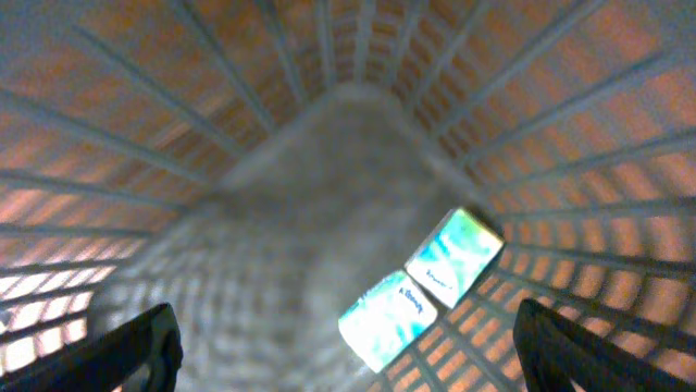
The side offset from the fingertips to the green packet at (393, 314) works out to 0.039 m to the right.
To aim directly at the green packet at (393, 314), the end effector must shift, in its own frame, down.
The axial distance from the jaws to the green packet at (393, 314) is 0.167 m.
